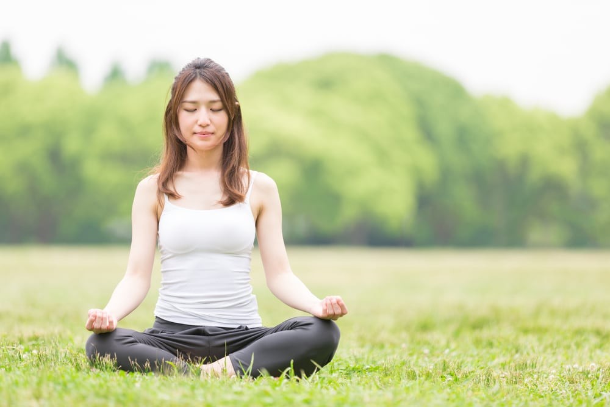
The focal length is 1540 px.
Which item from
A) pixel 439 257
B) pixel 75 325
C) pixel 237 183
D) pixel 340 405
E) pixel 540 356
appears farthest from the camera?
pixel 439 257

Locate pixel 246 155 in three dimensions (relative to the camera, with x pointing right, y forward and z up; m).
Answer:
(-0.38, 9.92, 0.31)

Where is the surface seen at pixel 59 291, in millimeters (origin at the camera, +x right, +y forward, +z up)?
(-4381, 27484, -1578)

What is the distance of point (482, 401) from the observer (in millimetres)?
7547

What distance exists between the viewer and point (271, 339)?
878 centimetres

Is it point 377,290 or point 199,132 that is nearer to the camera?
point 199,132

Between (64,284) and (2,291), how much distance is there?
4.40 m

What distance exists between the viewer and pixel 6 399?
262 inches

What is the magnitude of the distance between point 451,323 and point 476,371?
8.76m

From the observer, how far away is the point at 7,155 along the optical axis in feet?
261

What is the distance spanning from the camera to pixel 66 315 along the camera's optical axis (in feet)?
61.3

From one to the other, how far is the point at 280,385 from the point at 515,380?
8.01 feet

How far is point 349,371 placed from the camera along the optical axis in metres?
10.0

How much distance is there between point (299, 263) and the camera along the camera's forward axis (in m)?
50.7

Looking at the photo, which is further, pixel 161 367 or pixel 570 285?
pixel 570 285

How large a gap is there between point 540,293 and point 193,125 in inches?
810

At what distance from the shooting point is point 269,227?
9789mm

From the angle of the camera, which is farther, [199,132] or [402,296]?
[402,296]

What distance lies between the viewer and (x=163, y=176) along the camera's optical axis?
31.9 ft

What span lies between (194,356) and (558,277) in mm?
30001

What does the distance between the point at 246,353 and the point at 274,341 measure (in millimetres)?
174

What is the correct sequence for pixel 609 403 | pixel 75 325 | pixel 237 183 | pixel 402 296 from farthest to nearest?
pixel 402 296, pixel 75 325, pixel 237 183, pixel 609 403

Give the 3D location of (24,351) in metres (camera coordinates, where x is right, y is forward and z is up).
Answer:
(-1.87, 10.29, -0.99)
